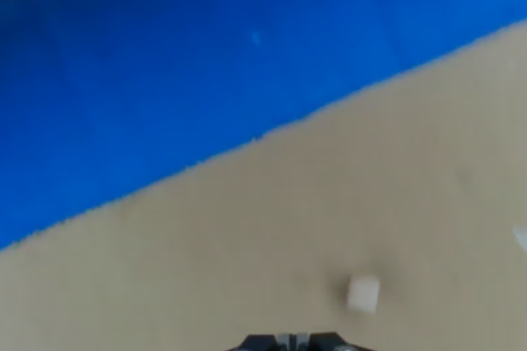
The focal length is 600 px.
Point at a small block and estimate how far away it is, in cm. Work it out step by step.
Location: (363, 291)
Opposite edges: (361, 311), (365, 277)
Span in pixels = √((365 - 361)² + (311 - 277)²) = 34 px
Real span ≈ 2.5 cm
Distance = focal length · real span / span in pixels = 600 · 2.5 / 34 = 44.1 cm
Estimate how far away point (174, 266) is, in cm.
43.7
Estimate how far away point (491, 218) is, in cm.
42.9
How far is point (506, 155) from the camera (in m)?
0.430
